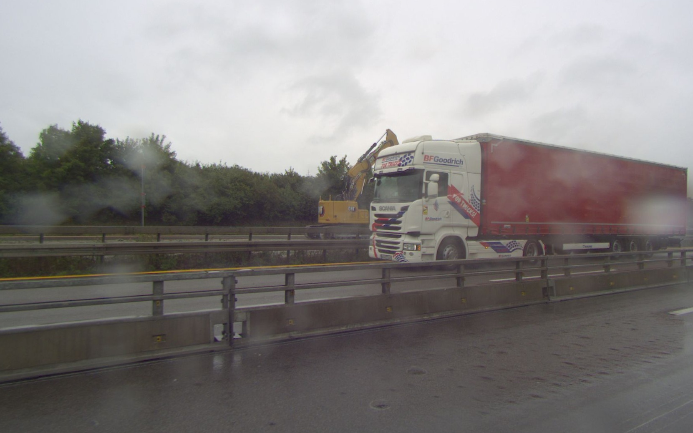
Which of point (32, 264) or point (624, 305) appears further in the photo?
point (32, 264)

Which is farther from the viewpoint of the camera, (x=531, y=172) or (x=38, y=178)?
(x=38, y=178)

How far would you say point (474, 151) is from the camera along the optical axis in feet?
41.5

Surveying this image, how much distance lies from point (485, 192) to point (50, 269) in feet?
39.4

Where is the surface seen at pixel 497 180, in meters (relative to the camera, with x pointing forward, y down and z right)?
(13.03, -1.08, 4.74)

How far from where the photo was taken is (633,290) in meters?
9.68

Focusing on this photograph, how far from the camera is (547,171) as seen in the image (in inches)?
562

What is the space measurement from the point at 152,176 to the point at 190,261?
2555 cm

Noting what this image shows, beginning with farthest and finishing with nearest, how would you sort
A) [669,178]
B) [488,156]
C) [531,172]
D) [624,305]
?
1. [669,178]
2. [531,172]
3. [488,156]
4. [624,305]

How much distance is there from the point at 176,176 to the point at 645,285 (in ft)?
111

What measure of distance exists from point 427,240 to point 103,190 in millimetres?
28997

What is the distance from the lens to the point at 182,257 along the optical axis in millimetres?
11838

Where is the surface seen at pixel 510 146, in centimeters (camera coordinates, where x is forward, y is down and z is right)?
(1329, -215, 525)

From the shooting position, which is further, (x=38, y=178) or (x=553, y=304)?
(x=38, y=178)

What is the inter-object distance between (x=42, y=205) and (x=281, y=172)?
842 inches

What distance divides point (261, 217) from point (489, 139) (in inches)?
1128

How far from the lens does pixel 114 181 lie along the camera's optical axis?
33462 millimetres

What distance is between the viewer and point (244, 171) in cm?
3917

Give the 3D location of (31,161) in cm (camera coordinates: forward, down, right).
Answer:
(2903, -380, -2261)

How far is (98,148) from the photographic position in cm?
3169

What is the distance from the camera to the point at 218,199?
117ft

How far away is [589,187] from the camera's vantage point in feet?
51.8

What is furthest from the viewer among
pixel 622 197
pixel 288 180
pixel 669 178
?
pixel 288 180
